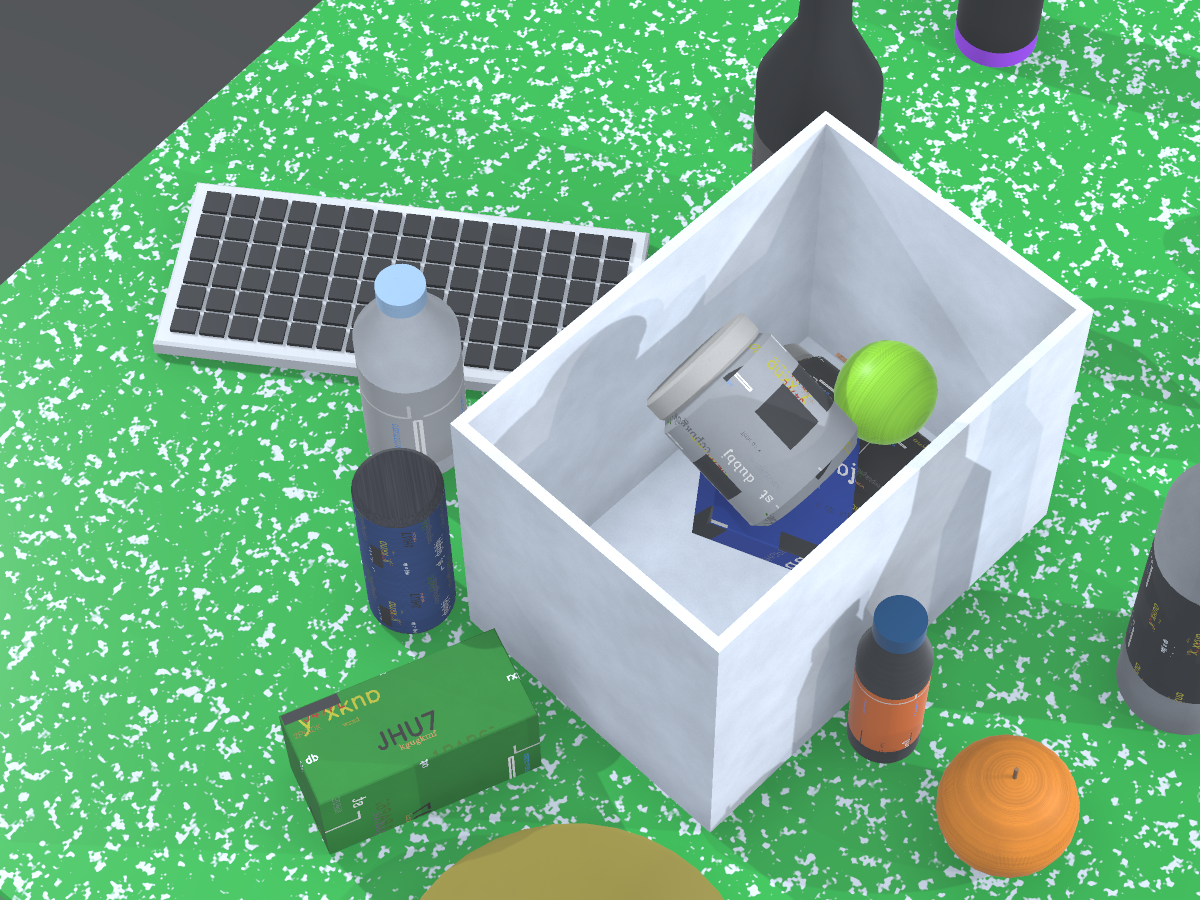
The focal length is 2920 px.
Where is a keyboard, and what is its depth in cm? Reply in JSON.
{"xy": [329, 260], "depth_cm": 188.3}
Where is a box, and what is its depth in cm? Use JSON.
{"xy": [412, 740], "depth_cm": 164.3}
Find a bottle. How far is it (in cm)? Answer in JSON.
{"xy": [409, 366], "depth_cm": 171.3}
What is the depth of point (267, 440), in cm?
183.0
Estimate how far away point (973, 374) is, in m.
1.74
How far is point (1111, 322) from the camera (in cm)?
187.1
